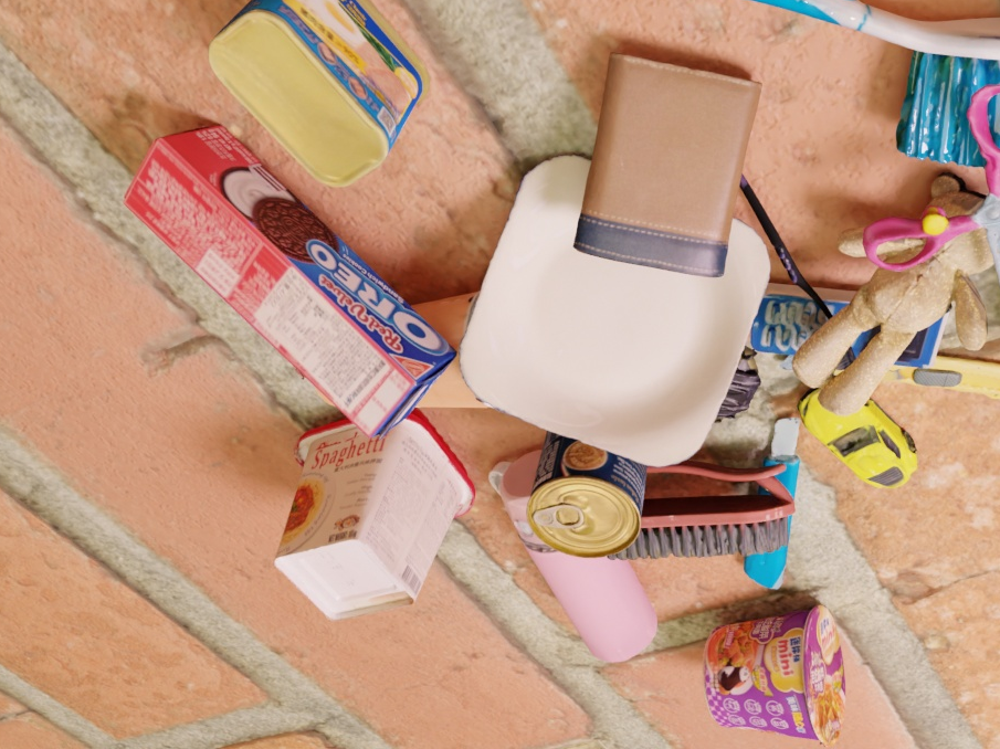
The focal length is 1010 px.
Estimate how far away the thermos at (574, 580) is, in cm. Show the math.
Opposite edges: (516, 459), (639, 654)
Real span parallel to the image plane ≈ 18.5 cm
Span in the image = √((639 - 516)² + (654 - 459)²) = 231 px
Depth = focal length × real span / span in the image = 1010 × 18.5 / 231 = 80.9 cm
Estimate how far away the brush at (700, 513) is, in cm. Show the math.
Opposite edges: (609, 557), (784, 466)
Real span parallel to the image plane ≈ 14.6 cm
Span in the image = √((784 - 609)² + (557 - 466)²) = 197 px
Depth = focal length × real span / span in the image = 1010 × 14.6 / 197 = 74.9 cm
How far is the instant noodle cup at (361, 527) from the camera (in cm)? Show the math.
Opposite edges: (346, 420), (346, 617)
Real span parallel to the image plane ≈ 14.5 cm
Span in the image = 617 - 420 = 197 px
Depth = focal length × real span / span in the image = 1010 × 14.5 / 197 = 74.3 cm
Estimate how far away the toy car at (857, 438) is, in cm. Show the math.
Opposite edges: (810, 391), (908, 480)
Real span parallel to the image plane ≈ 9.4 cm
Span in the image = √((908 - 810)² + (480 - 391)²) = 132 px
Depth = focal length × real span / span in the image = 1010 × 9.4 / 132 = 71.9 cm
